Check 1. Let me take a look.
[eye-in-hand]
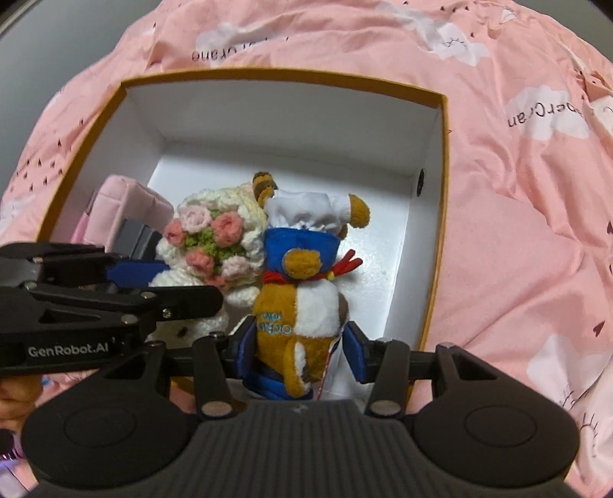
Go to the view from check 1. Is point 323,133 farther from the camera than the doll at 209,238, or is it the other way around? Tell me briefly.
Point 323,133.
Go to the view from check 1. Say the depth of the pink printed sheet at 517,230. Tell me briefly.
Depth: 19.6 cm.
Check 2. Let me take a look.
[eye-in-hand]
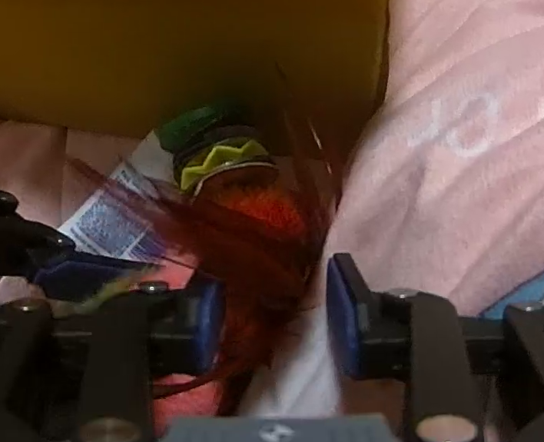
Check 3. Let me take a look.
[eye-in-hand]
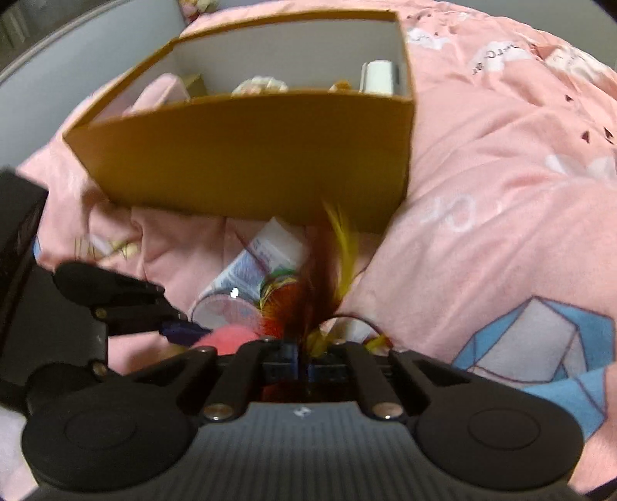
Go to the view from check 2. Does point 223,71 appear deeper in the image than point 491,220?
yes
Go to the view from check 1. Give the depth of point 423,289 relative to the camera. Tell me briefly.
Around 14.3 cm.
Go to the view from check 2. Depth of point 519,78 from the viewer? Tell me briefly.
16.0 cm or so.
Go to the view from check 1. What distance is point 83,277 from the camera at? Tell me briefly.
Estimated at 14.3 cm.
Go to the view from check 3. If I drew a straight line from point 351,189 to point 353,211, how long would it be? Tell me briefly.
They're about 2.2 cm apart.
